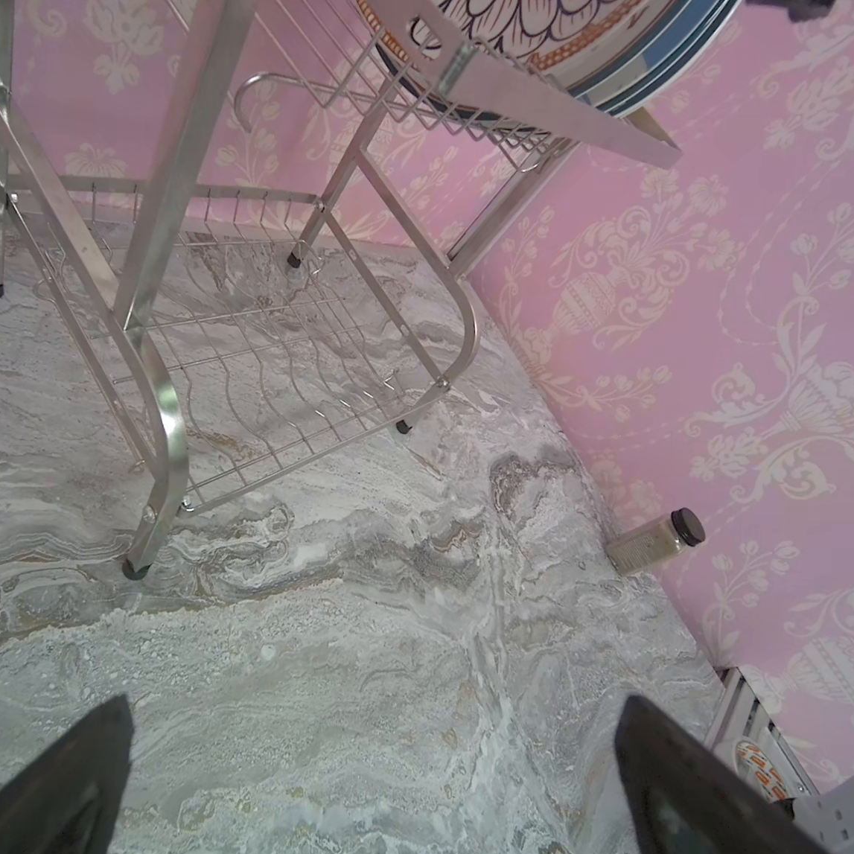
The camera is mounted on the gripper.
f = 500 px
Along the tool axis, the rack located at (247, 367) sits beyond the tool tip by 40 cm.
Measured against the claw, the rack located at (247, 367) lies left.
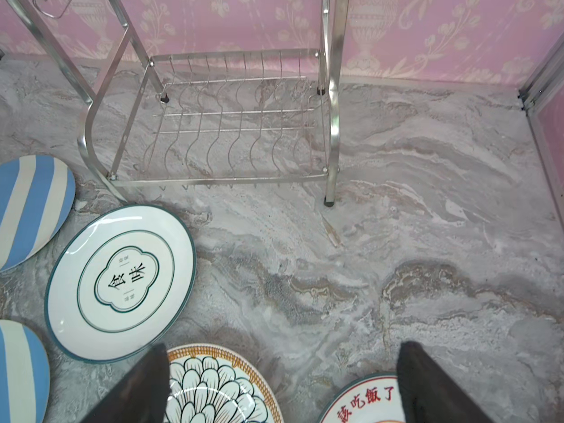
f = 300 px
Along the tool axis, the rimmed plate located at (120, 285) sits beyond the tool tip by 26 cm.
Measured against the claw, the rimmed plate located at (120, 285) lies left.
